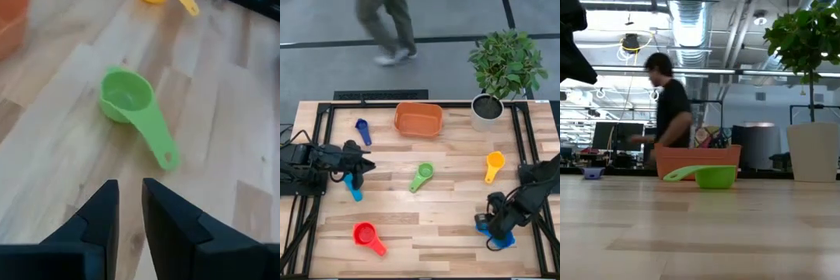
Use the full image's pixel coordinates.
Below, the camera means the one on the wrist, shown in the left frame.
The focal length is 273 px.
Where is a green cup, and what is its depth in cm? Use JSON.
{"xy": [127, 94], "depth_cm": 35.6}
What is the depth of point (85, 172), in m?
0.296
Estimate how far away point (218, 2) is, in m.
0.613
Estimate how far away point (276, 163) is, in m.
0.369
